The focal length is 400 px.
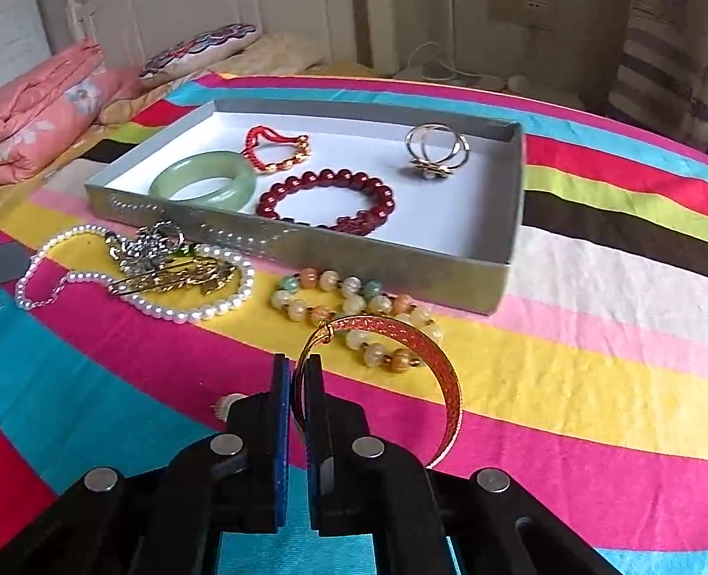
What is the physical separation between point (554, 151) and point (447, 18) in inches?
32.23

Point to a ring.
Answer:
(436, 151)

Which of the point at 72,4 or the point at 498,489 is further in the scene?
the point at 72,4

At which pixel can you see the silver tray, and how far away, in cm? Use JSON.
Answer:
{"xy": [294, 248], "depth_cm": 19.7}

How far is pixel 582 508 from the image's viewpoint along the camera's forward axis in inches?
4.49

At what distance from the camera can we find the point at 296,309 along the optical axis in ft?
0.60

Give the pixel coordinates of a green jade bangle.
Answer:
[203,177]

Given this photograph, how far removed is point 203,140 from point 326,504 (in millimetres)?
359

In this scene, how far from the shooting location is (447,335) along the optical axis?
176mm

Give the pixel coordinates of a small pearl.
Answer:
(229, 403)

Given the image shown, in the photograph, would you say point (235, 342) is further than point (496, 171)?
No

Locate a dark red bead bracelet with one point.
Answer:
(326, 199)

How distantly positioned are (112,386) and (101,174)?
0.607 ft

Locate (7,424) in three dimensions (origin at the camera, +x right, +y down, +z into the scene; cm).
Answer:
(-17.4, 7.5, 13.8)

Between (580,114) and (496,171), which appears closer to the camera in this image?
(496,171)

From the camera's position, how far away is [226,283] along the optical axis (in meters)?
0.20

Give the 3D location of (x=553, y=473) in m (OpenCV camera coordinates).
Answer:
(0.078, 0.070, 0.126)

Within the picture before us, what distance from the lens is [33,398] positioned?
15.1cm

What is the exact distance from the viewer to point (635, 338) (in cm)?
16.4

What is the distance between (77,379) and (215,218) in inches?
4.50

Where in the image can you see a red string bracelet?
(275, 148)

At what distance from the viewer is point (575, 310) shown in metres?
0.18

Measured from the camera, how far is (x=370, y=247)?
0.18 m
